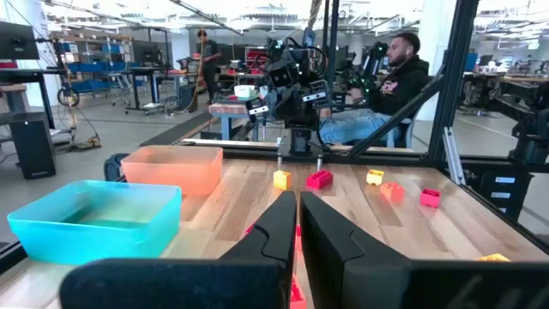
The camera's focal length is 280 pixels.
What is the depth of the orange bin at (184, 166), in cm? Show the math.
Physical size ~ 19.1 cm
Edges: (122, 167), (220, 172)
Size in the image = sqrt((220 - 122)**2 + (172 - 167)**2) = 98 px
Distance = focal length * physical size / size in the image = 280 * 19.1 / 98 = 54.6 cm
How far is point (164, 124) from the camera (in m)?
4.698
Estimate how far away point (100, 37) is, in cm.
437.1
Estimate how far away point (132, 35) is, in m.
4.564
